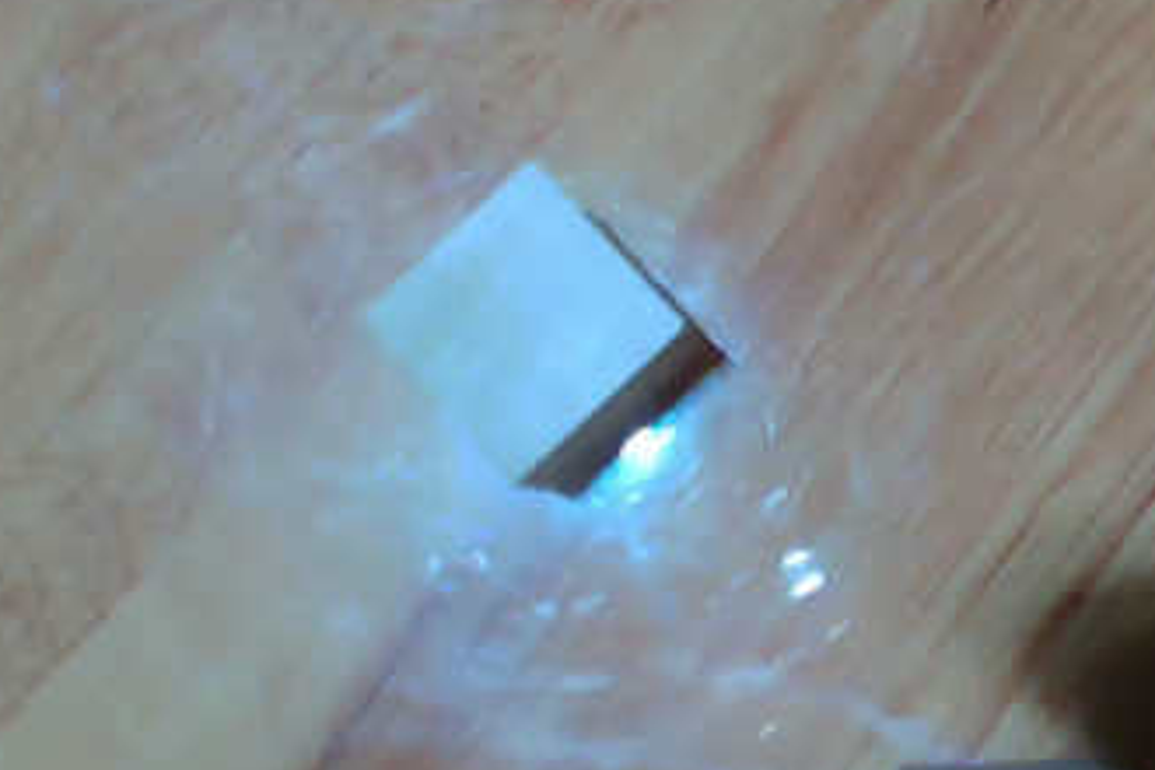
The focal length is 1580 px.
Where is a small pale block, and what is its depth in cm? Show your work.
Position in the image: (533, 330)
Endpoints: (452, 419), (626, 257)
Apparent size = √((626 − 452)² + (419 − 257)²) = 238 px
Real size ≈ 3.0 cm
Depth = focal length × real size / apparent size = 1580 × 3.0 / 238 = 19.9 cm
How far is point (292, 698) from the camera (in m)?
0.228
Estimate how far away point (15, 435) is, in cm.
23.0
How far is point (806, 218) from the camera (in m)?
0.227
